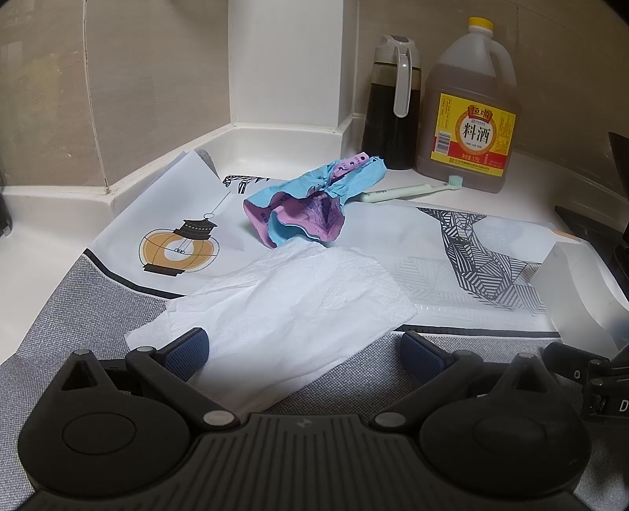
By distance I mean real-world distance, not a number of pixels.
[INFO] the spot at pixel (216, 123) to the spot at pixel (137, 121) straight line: 14 cm
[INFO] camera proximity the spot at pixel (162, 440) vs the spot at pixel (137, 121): The spot at pixel (162, 440)
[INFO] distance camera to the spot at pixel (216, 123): 32 cm
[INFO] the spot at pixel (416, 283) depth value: 19 cm
